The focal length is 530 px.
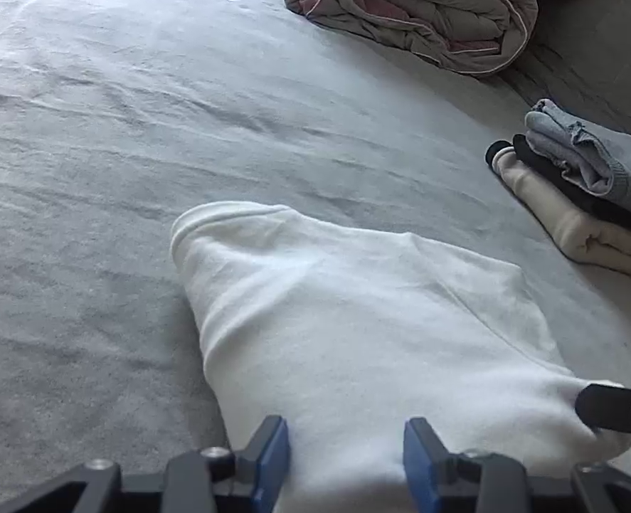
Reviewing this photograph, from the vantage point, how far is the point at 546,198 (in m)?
0.507

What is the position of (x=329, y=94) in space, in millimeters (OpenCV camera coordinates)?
(14, -183, 585)

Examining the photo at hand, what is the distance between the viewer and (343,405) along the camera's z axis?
6.69 inches

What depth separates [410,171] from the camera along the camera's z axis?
19.32 inches

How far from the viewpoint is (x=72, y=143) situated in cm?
33.2

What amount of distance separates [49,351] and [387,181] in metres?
0.323

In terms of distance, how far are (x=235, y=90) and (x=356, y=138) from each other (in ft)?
0.421

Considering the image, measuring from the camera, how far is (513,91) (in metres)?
1.048

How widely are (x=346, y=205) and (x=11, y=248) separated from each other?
9.49 inches

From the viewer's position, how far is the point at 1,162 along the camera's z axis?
28.9cm

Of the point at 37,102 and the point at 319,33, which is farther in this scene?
the point at 319,33

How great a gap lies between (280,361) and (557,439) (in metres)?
0.109

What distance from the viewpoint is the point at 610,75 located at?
0.898 m

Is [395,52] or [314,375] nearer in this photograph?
[314,375]

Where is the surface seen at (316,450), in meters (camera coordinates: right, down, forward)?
(0.000, 0.059, 0.156)

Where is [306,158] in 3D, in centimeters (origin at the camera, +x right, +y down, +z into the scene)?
(-0.7, -8.1, 43.5)

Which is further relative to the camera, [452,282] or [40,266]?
[452,282]

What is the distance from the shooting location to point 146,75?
46.9 centimetres

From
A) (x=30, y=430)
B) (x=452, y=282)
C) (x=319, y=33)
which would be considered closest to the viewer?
(x=30, y=430)

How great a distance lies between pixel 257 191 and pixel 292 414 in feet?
0.733

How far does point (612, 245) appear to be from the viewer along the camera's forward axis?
0.482 metres

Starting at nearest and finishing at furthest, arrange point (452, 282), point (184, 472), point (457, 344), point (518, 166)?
point (184, 472) → point (457, 344) → point (452, 282) → point (518, 166)

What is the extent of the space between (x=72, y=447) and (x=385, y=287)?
5.86 inches
